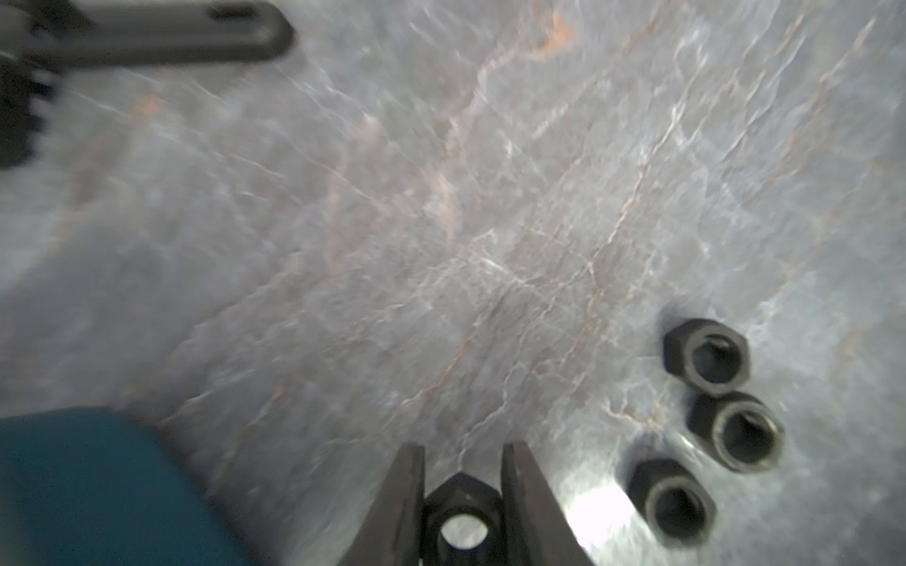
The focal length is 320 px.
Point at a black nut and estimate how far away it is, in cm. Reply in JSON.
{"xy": [706, 350], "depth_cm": 10.9}
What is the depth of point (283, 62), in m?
0.139
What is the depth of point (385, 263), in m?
0.127
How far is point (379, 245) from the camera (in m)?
0.128
